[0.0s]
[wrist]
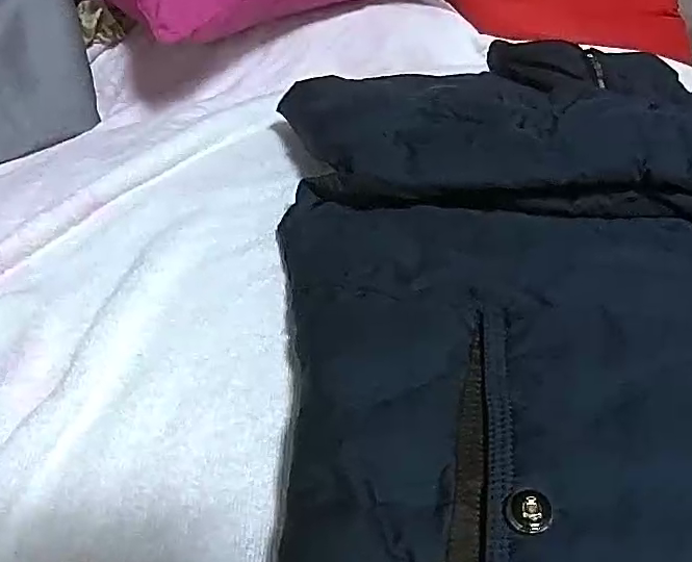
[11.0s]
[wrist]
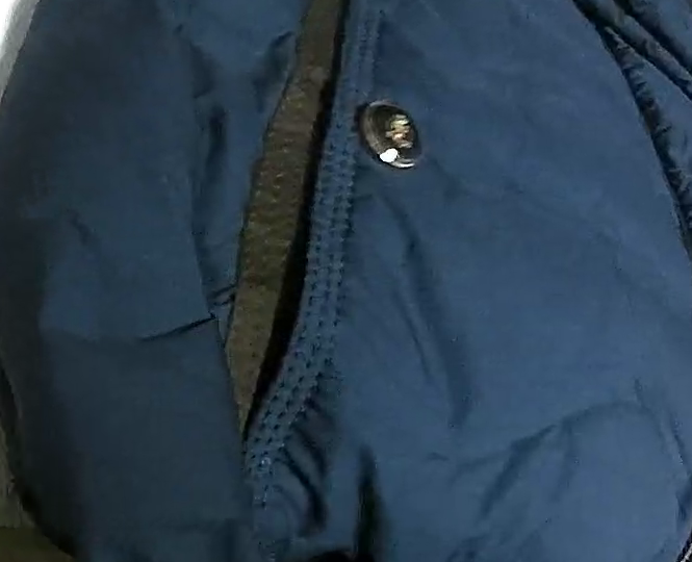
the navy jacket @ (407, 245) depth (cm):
12
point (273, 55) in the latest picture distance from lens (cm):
12
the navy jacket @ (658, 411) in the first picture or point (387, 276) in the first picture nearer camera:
navy jacket @ (658, 411) in the first picture
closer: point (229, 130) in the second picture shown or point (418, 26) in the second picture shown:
point (229, 130) in the second picture shown
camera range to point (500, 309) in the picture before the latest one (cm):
26
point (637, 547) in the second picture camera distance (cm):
14
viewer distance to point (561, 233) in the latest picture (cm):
15
